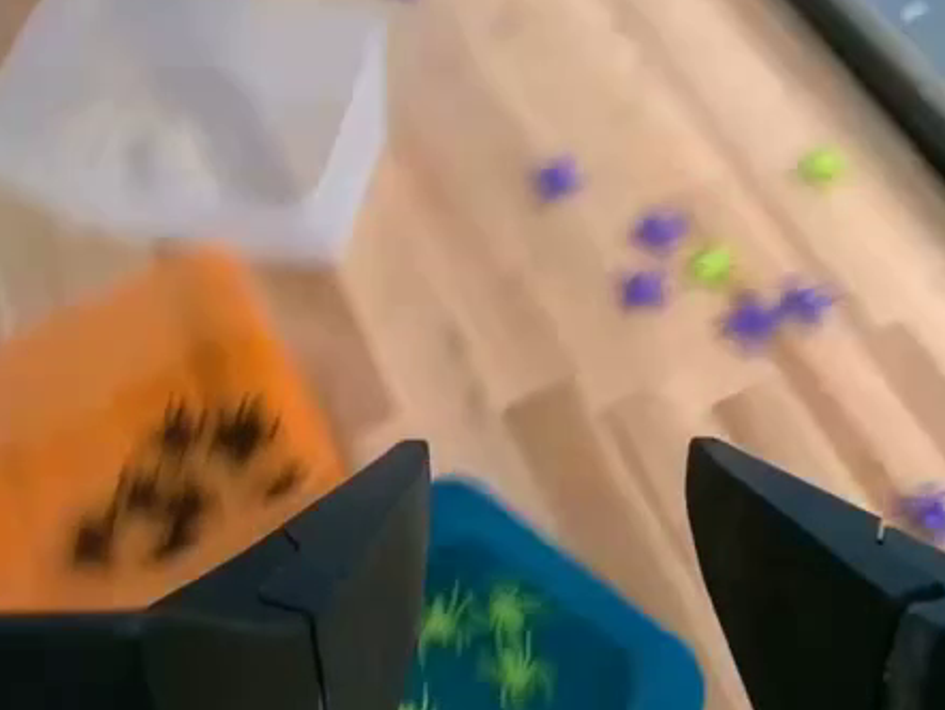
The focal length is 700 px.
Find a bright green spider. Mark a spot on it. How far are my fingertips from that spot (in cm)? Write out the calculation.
Where the fingertips would meet: at (570, 466), depth ≈ 10.9 cm
Bright green spider: at (516, 670), depth ≈ 29.3 cm
Ahead = object depth − fingertip depth = 29.3 − 10.9 = 18.4 cm
Right of the fingertips ≈ -0.5 cm
Down from the fingertips ≈ 11.8 cm
Distance = √(ahead² + right² + down²) = √(18.4² + (-0.5)² + 11.8²) = 21.9 cm
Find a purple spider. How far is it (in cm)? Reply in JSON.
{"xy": [928, 510], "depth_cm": 31.5}
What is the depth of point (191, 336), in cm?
35.6
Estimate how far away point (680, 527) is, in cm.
31.6
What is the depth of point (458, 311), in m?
0.360
